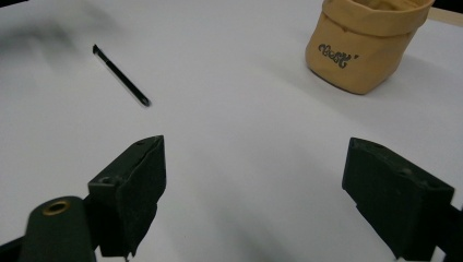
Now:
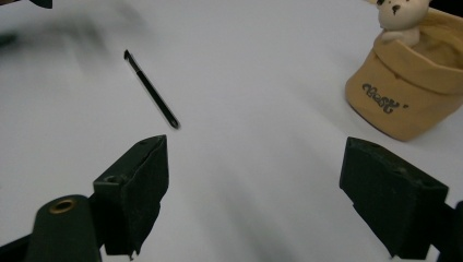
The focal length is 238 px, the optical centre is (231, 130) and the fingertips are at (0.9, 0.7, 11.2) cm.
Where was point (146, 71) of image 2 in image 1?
[115, 61]
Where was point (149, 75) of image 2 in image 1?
[118, 64]
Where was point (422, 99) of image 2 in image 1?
[368, 46]
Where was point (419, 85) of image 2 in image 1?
[364, 32]
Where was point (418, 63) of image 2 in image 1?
[359, 12]
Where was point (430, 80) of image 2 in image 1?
[371, 25]
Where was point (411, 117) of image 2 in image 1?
[362, 66]
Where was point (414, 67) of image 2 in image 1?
[356, 16]
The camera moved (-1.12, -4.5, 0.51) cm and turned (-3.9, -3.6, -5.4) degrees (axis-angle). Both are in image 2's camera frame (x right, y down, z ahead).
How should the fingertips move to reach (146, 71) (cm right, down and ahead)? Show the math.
Match in image 1: (115, 61)
Lens distortion: small
Corrected for the turn = (115, 61) rotated by (3.9, 3.6, 5.4) degrees = (138, 35)
Parallax in y = 35 - 71 = -36 px
Pixels from centre = 35 - 130 = -95 px
Depth = (focal length × move down - pixels from centre × move ahead) / parallax = (238 × (-4.5) - (-95) × 0.51) / (-36) = (-1071 - (-48.45)) / (-36) = -1022.55 / (-36) = 28.4 cm
Right of the camera = (x - centre x) × depth / focal length = (146 - 231) × 28.4 / 238 = -10.1 cm
Down from the camera = (y - centre y) × depth / focal length = (71 - 130) × 28.4 / 238 = -7.0 cm
Offset = (right, down, depth) - fingertips = (-10.1, -7.0, 28.4) - (0.9, 0.7, 11.2) = (-11.0, -7.7, 17.2) cm
Would closing now pinch that exact spot? no
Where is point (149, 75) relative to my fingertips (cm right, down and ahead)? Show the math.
Match in image 1: (118, 64)
Lens distortion: small
Corrected for the turn = (118, 64) rotated by (3.9, 3.6, 5.4) degrees = (141, 39)
Parallax in y = 39 - 75 = -36 px
Pixels from centre = 39 - 130 = -91 px
Depth = (focal length × move down - pixels from centre × move ahead) / parallax = (238 × (-4.5) - (-91) × 0.51) / (-36) = (-1071 - (-46.41)) / (-36) = -1024.59 / (-36) = 28.5 cm
Right of the camera = (x - centre x) × depth / focal length = (149 - 231) × 28.5 / 238 = -9.8 cm
Down from the camera = (y - centre y) × depth / focal length = (75 - 130) × 28.5 / 238 = -6.6 cm
Offset = (right, down, depth) - fingertips = (-9.8, -6.6, 28.5) - (0.9, 0.7, 11.2) = (-10.7, -7.3, 17.3) cm
Would closing now pinch that exact spot? no
